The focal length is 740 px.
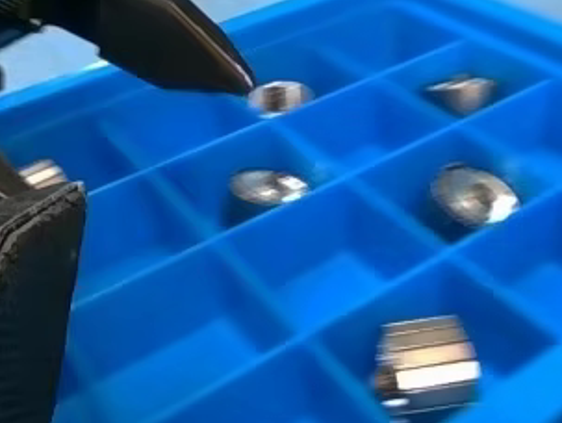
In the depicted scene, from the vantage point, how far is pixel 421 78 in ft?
1.056

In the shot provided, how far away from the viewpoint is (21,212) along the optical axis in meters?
0.083

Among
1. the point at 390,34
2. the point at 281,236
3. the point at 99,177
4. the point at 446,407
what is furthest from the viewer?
the point at 390,34

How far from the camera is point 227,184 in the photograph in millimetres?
278

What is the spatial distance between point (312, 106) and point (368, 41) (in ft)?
0.249

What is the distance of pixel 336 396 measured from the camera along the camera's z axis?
19.8 cm

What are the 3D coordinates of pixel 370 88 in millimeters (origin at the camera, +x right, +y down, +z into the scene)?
(37, -52, 307)

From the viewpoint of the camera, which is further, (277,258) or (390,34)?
(390,34)

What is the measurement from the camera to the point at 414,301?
218mm

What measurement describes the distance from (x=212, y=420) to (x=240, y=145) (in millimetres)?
118

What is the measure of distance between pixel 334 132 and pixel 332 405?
13.2 centimetres

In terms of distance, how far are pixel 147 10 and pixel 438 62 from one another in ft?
0.547

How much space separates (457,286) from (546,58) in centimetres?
13.7

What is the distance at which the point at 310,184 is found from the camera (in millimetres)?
275

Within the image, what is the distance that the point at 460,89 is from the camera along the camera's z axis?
30.9 cm

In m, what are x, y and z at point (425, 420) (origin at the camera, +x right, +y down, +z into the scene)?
(0.037, 0.054, 0.198)

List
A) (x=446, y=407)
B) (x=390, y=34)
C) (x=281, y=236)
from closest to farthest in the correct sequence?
1. (x=446, y=407)
2. (x=281, y=236)
3. (x=390, y=34)

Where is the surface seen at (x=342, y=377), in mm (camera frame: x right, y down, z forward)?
(16, 43, 194)

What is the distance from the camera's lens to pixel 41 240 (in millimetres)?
85

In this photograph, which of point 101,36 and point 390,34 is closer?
point 101,36

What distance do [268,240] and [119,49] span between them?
77 millimetres

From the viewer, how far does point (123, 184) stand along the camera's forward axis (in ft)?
0.837

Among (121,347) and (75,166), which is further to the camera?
(75,166)
